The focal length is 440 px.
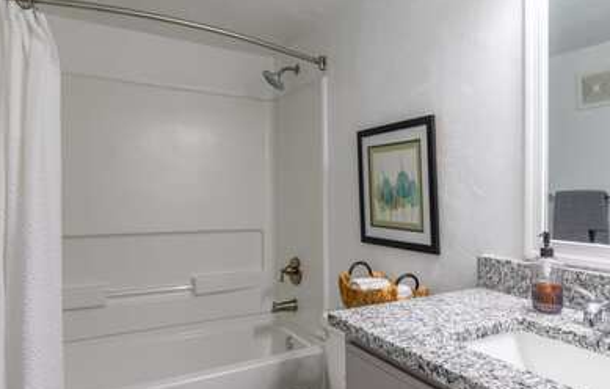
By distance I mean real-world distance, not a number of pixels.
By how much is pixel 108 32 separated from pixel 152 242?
122cm

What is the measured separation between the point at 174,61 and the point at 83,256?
1241mm

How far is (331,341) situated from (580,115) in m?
1.33

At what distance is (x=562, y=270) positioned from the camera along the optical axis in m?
1.13

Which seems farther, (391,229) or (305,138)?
(305,138)

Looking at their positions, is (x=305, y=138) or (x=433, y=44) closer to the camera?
(x=433, y=44)

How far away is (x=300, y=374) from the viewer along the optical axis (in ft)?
7.38

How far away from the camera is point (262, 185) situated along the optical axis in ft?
10.1

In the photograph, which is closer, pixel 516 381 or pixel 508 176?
pixel 516 381

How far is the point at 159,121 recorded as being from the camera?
2807mm

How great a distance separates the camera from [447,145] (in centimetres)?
156

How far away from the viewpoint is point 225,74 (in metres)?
2.95

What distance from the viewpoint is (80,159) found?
2647 mm

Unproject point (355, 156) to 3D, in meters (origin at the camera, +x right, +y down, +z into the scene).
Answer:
(0.26, -0.19, 2.14)

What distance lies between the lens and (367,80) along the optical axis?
2040 millimetres

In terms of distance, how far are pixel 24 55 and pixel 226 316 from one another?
1.79m

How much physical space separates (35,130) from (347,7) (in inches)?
56.9

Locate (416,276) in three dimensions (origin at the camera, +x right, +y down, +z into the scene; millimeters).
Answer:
(457, 333, 1725)

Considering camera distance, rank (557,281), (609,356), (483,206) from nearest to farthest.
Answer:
(609,356) < (557,281) < (483,206)

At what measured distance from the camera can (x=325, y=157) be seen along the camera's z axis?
240 centimetres

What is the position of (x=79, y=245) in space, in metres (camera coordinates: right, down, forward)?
(-1.21, 0.28, 2.64)

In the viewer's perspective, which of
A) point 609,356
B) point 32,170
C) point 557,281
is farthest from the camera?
point 32,170

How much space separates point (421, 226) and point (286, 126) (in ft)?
4.84
